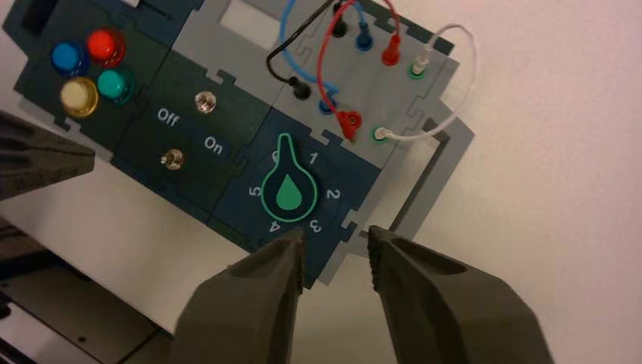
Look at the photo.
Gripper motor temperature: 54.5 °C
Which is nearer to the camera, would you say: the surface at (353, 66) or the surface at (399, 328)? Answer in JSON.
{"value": "surface at (399, 328)"}
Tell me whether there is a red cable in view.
Yes, a red cable is in view.
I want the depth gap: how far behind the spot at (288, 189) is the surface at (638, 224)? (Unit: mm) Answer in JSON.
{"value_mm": 75}
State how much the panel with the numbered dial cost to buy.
The photo can't tell me what the panel cost.
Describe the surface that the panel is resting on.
A plain, pale surface
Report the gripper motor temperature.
The gripper motor temperature is 54.5 °C.
